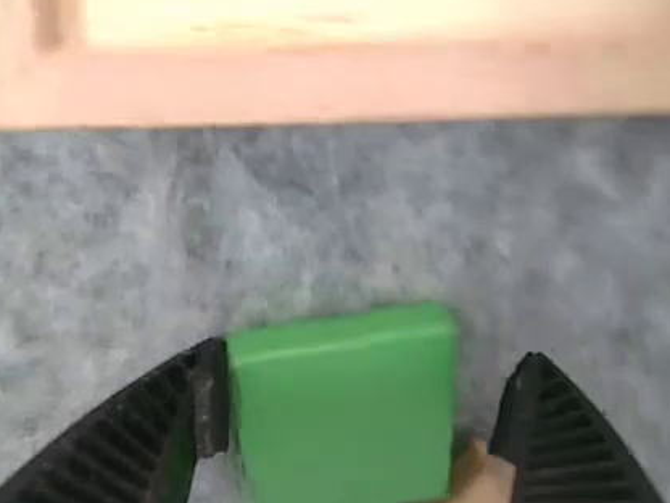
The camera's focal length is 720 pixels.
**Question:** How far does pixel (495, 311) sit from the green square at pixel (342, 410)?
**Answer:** 3.0 centimeters

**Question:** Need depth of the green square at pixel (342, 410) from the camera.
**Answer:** 11.8 centimeters

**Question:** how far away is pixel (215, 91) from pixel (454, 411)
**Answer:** 7.0 centimeters

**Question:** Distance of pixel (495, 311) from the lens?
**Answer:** 12.3 centimeters

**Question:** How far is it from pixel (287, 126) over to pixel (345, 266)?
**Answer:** 2.5 centimeters

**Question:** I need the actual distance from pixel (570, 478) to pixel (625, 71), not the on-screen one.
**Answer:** 5.4 centimeters

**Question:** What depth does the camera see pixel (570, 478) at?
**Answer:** 9.6 centimeters

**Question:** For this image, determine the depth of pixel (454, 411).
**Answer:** 13.0 centimeters

